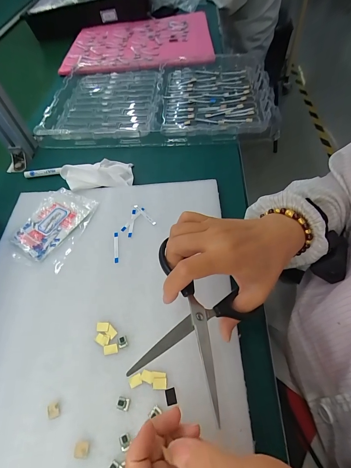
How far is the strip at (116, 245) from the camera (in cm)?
35.6
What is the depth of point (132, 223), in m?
0.37
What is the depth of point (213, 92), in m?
0.54
